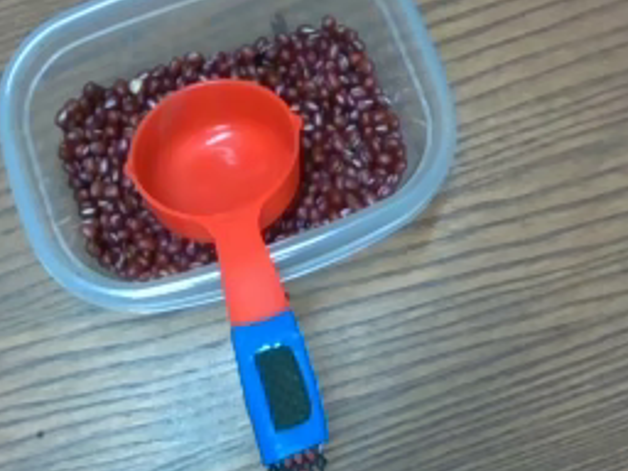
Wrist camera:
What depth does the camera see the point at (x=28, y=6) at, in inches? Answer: Close to 14.5 in.
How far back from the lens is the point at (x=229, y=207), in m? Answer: Looks like 0.308 m.
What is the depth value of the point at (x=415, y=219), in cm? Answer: 35.3 cm, roughly.
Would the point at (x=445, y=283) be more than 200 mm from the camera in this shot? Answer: Yep.
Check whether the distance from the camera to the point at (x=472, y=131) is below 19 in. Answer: Yep.
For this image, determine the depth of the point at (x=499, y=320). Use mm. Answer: Looks like 346 mm.
